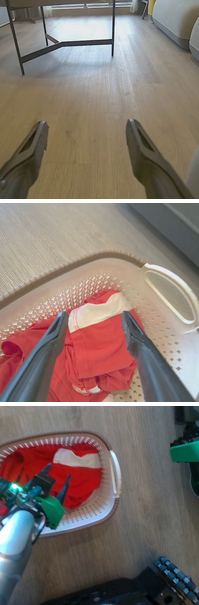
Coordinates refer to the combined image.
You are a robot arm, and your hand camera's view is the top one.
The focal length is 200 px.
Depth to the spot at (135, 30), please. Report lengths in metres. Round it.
2.06 m.

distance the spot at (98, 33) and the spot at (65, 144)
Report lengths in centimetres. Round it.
They're about 159 cm apart.

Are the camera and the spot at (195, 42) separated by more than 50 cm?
yep

